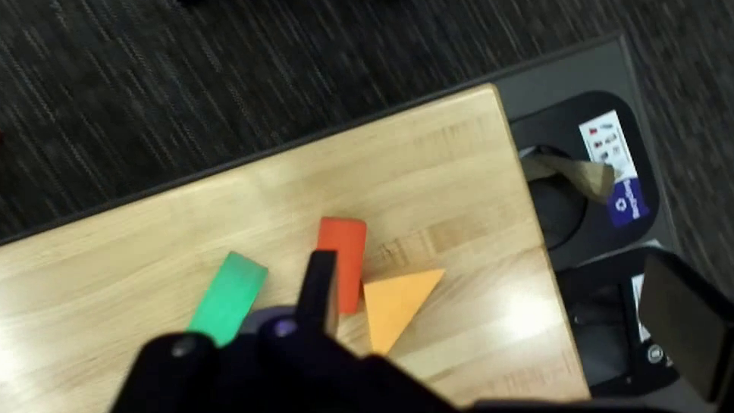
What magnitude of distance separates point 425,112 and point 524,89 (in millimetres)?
1138

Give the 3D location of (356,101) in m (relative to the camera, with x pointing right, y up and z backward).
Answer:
(-0.027, 0.282, -1.502)

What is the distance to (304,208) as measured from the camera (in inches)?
19.45

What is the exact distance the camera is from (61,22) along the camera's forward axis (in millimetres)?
1369

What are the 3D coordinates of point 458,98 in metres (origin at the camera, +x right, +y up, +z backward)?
(0.084, 0.099, -0.508)

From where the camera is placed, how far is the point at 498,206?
515mm

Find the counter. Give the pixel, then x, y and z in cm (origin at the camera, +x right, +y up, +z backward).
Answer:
(435, 147), at (6.3, 5.4, -50.7)

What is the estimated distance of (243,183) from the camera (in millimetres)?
487

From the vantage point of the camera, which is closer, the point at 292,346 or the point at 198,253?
the point at 292,346

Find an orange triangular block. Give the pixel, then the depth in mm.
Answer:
(398,305), 470 mm

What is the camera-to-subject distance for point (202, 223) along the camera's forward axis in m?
0.484

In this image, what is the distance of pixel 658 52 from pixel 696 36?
12.8cm

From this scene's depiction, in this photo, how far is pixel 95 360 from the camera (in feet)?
1.568

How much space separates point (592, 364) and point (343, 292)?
2.762 ft

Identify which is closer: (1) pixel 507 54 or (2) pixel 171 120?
(2) pixel 171 120

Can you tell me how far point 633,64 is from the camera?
1.580 m

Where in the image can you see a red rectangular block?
(346, 242)

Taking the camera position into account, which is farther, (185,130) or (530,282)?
(185,130)

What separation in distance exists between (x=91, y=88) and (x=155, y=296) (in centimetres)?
110.9

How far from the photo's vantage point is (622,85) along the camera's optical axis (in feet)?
5.177
